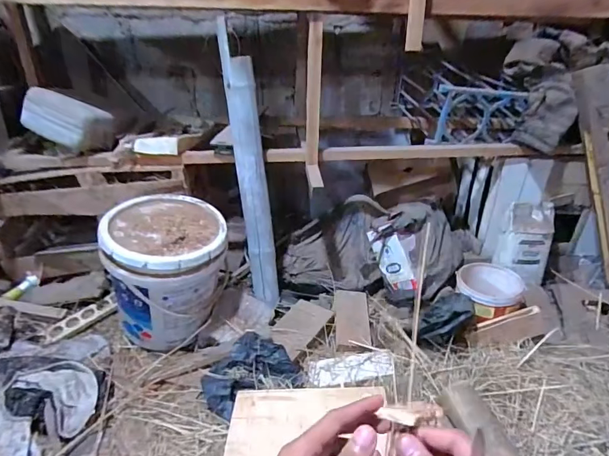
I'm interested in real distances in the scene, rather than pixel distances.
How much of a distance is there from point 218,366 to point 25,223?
802 millimetres

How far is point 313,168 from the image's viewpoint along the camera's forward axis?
3.820ft

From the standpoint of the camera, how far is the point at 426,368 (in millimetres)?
1009

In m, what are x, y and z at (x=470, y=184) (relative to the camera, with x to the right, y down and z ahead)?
(0.597, -0.156, 1.436)

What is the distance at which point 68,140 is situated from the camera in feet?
3.615

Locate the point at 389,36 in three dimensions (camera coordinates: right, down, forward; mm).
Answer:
(314, -697, 1475)

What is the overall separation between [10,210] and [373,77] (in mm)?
1272

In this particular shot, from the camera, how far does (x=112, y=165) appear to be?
1139mm

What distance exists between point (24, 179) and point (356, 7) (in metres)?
1.031

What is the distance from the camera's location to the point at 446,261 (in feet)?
4.217

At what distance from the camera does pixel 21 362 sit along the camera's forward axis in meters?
0.967

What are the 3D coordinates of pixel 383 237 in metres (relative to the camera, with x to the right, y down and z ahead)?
(0.249, 0.031, 1.275)

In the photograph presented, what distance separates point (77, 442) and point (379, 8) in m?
1.184

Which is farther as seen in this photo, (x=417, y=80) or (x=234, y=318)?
(x=417, y=80)

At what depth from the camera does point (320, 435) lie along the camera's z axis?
300 mm

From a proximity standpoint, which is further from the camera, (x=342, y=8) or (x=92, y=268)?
(x=92, y=268)

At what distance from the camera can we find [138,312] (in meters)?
1.049

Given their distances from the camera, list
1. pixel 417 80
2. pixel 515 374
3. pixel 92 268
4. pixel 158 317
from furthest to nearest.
pixel 417 80 > pixel 92 268 > pixel 158 317 > pixel 515 374

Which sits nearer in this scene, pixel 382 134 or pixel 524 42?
pixel 524 42

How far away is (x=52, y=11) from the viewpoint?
1.447m

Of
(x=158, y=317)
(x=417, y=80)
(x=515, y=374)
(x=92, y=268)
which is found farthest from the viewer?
(x=417, y=80)

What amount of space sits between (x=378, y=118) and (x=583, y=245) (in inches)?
34.81

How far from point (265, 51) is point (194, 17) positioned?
0.261 m
